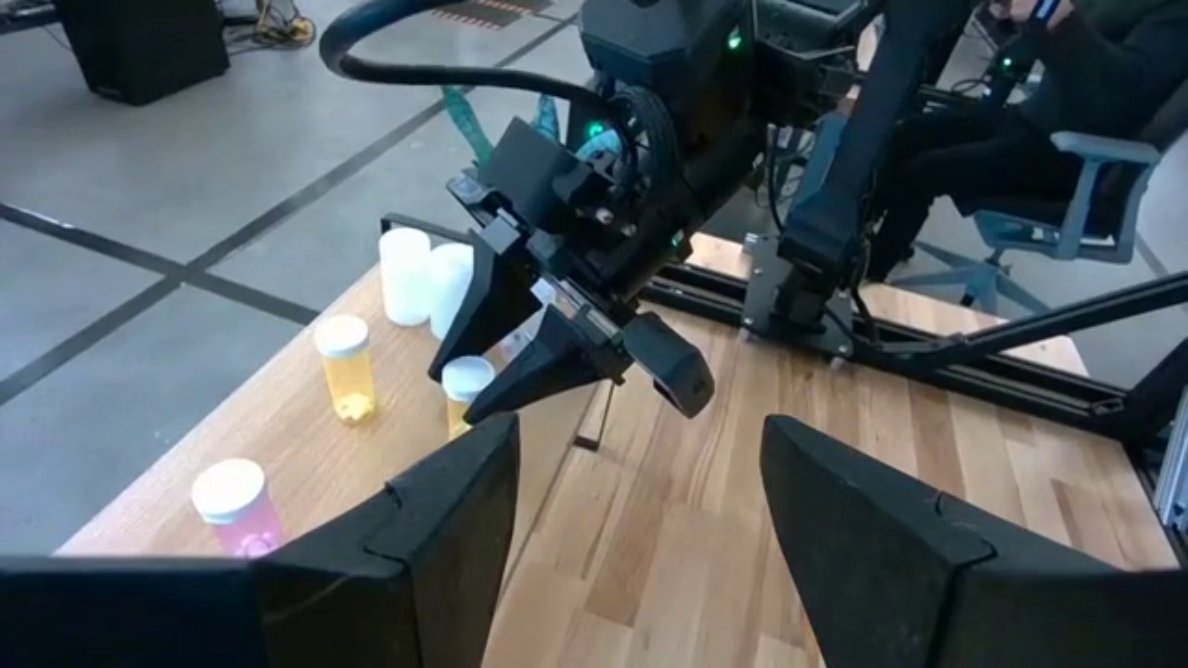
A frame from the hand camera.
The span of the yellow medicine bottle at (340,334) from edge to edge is 1.0 inches.
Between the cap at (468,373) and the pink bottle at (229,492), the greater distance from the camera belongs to the cap.
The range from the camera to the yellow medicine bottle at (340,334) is 12.6 inches.
